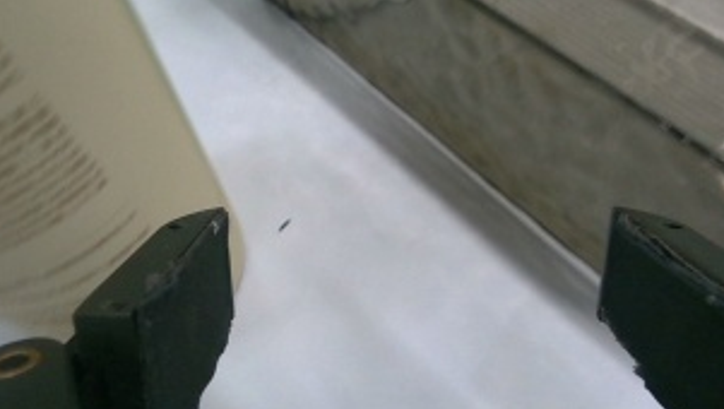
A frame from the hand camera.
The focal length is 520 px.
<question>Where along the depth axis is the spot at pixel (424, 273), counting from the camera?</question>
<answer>The range from the camera to the spot at pixel (424, 273) is 0.196 m.</answer>
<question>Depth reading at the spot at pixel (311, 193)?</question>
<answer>The spot at pixel (311, 193) is at a depth of 0.217 m.</answer>
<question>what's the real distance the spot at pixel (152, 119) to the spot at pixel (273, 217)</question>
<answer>The estimated distance from the spot at pixel (273, 217) to the spot at pixel (152, 119) is 0.097 m.</answer>
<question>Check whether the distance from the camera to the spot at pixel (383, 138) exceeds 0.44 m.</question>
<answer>No.</answer>
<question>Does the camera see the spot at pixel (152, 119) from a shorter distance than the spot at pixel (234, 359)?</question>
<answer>Yes.</answer>
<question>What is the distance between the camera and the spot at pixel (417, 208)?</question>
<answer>The spot at pixel (417, 208) lies at roughly 0.211 m from the camera.</answer>
